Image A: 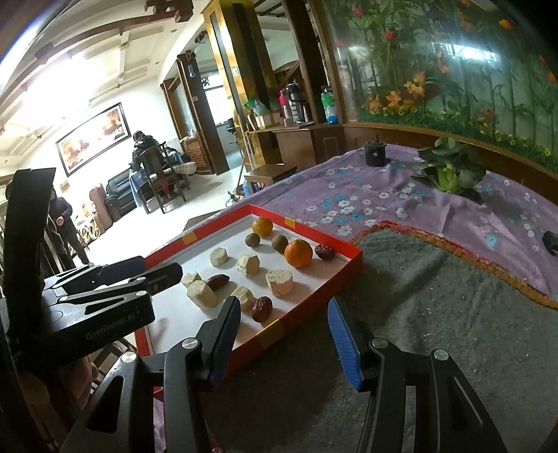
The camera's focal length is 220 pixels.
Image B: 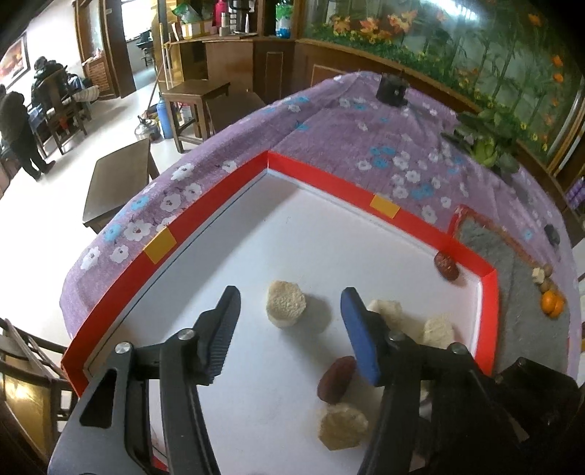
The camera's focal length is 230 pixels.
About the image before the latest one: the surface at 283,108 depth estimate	163.3 cm.
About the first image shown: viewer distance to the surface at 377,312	19.8 cm.
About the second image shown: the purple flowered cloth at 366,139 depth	29.0 cm.
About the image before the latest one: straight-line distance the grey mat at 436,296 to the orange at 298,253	17.2 cm.
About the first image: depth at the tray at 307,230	30.3 cm.
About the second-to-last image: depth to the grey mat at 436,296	18.9 cm.
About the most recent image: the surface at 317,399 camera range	11.1 cm.
